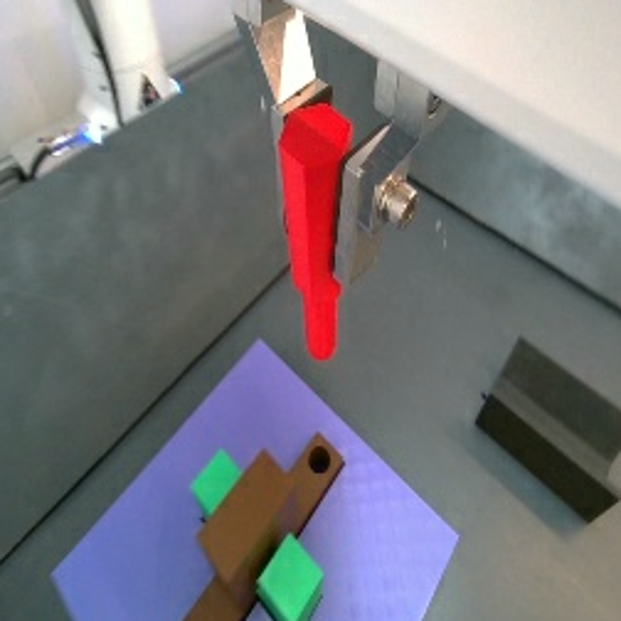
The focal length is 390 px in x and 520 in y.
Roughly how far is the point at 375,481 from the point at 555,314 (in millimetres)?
323

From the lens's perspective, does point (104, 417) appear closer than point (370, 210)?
No

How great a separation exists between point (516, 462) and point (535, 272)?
0.227 m

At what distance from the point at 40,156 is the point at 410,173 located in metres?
0.578

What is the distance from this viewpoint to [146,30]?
0.495m

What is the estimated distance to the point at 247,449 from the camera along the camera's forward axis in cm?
34.6

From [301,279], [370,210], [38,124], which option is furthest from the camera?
[38,124]

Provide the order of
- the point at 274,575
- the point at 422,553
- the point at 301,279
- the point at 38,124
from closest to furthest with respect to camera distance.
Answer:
1. the point at 301,279
2. the point at 274,575
3. the point at 422,553
4. the point at 38,124

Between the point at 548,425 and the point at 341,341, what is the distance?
9.14 inches

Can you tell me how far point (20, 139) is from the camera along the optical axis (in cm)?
74.9

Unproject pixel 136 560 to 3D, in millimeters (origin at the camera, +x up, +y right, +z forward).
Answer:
(-149, -138, 299)

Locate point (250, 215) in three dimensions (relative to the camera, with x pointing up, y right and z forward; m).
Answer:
(0.091, -0.077, 0.493)

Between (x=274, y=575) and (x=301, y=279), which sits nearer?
(x=301, y=279)

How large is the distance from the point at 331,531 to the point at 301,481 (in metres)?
0.038

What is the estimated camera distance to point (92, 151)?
1.264ft

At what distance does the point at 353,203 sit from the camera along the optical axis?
0.366ft

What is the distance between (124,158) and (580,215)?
567mm

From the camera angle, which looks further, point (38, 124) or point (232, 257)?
point (38, 124)

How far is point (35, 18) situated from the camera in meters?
0.695

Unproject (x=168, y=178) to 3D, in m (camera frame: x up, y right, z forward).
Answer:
(0.112, -0.161, 0.434)

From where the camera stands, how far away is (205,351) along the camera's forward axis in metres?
0.464

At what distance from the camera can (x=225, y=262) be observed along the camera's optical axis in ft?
1.552

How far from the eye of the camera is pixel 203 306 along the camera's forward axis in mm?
456
